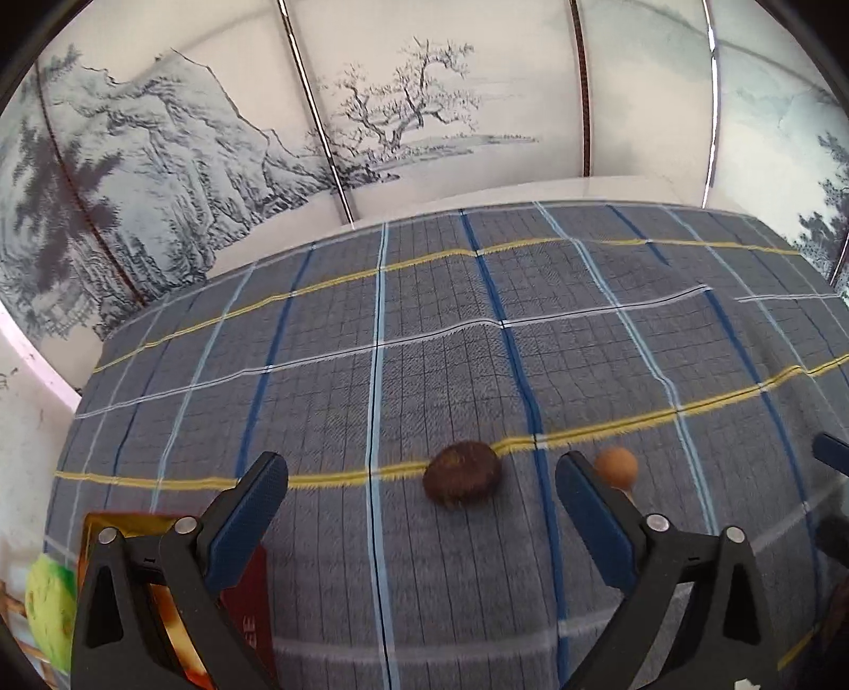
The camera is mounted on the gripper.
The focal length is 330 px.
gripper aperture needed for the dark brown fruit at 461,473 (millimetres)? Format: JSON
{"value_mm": 41}

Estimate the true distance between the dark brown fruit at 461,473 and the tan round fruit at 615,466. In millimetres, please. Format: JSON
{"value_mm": 81}

